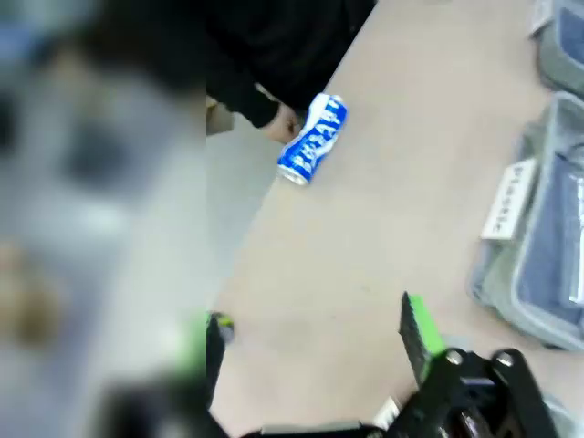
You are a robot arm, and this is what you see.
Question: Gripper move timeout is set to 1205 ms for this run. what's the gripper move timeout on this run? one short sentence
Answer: The gripper move timeout is 1205 ms.

Question: At what distance from the camera does the blue can near (312,140) appear in millimetres?
Answer: 449 mm

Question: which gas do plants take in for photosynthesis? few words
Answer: Carbon dioxide

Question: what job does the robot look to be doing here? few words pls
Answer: Probably picking up a crushed can

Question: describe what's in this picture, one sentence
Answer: A wrist camera looks over a pale tabletop with a dented blue and white can near the edge, a person in dark clothing beside it, grey plastic bins on the right and a gripper with green on a finger at the bottom.

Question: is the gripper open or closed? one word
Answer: Open

